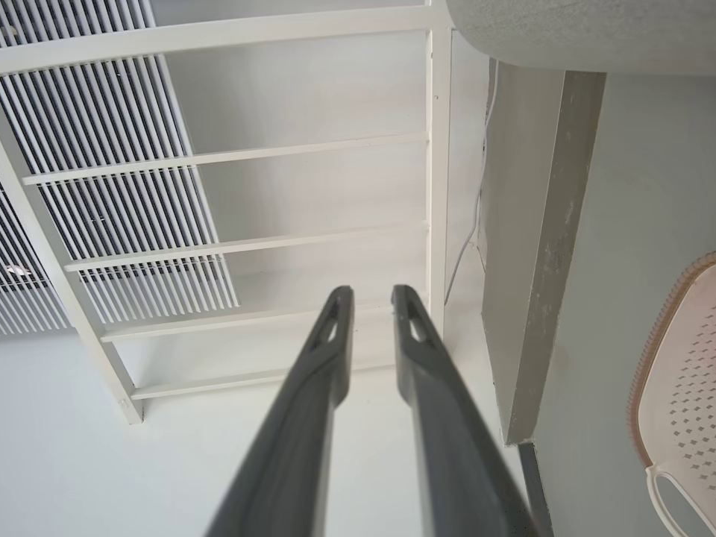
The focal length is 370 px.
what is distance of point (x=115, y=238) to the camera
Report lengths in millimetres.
Roughly 792 millimetres.
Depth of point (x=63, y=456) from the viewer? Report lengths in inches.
Roughly 38.1 inches.
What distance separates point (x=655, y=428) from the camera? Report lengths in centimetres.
Roughly 41.1 centimetres.
